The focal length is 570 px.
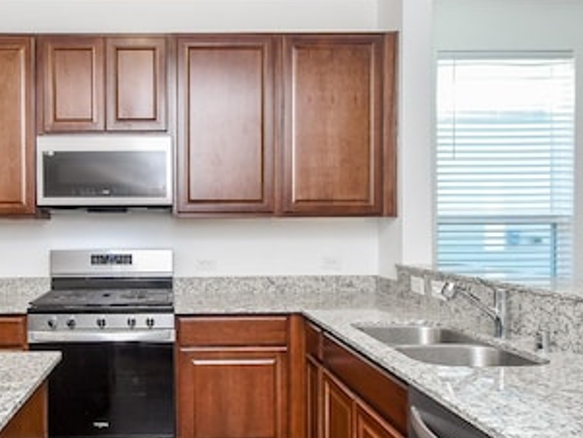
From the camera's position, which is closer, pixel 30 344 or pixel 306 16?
pixel 30 344

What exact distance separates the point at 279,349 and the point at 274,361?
2.6 inches

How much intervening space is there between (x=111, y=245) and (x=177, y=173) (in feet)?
2.10

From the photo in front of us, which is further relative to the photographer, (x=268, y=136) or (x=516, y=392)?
(x=268, y=136)

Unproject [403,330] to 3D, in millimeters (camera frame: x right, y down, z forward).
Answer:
(453, 471, 2508)

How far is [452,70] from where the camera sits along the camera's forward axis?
3.59 meters

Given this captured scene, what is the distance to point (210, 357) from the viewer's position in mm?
2825

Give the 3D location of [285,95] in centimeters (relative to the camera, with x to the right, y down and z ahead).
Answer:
(-5, -66, 311)

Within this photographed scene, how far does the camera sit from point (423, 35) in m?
3.15

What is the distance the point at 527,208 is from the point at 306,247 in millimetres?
1338

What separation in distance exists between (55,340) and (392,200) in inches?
74.8

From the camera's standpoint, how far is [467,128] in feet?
11.9

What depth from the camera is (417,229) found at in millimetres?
3174

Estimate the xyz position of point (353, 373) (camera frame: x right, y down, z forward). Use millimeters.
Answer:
(217, 581, 2205)

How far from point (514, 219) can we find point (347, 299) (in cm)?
115

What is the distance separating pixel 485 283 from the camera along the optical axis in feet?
7.76

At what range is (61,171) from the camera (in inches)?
111

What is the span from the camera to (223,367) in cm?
283

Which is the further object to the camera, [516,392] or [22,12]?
[22,12]

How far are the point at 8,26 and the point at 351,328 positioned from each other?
100 inches

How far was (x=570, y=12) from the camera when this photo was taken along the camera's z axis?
12.3ft

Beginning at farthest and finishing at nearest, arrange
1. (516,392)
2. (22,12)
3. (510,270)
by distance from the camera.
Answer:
(510,270)
(22,12)
(516,392)

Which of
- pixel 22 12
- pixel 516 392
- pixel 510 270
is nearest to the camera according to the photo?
pixel 516 392
